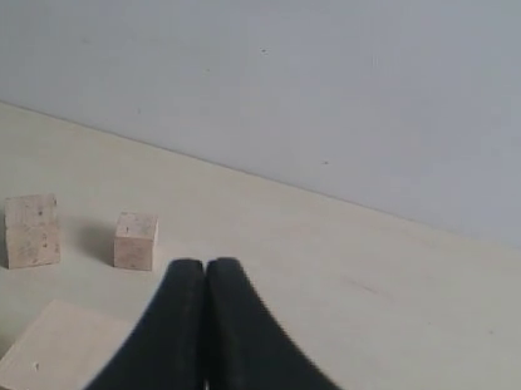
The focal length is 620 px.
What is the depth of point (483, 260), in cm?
67.4
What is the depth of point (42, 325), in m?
0.444
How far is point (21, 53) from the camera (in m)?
0.868
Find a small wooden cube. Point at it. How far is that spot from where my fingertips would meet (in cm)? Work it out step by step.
Where the fingertips would meet: at (205, 306), depth ≈ 12.0 cm
Small wooden cube: at (137, 228), depth ≈ 61.4 cm
Ahead = object depth − fingertip depth = 61.4 − 12.0 = 49.4 cm
Right of the fingertips ≈ -6.1 cm
Down from the fingertips ≈ 6.2 cm
Total distance = √(ahead² + right² + down²) = √(49.4² + (-6.1)² + 6.2²) = 50.2 cm
